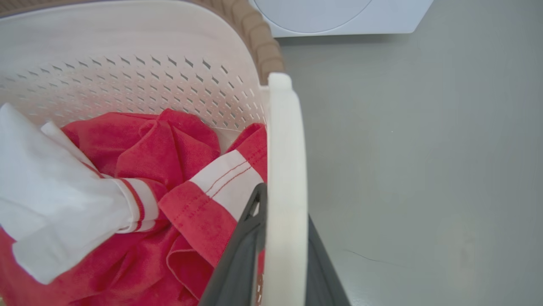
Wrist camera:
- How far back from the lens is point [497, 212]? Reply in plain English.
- Point [497, 212] lies at roughly 7.7 in from the camera.
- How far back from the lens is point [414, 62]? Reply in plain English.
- The camera is separated from point [414, 62] by 9.4 in.
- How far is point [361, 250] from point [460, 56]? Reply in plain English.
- Point [361, 250] and point [460, 56] are 9.7 in apart.
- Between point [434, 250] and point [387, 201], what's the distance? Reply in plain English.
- The actual distance between point [434, 250] and point [387, 201] is close to 2.5 in.
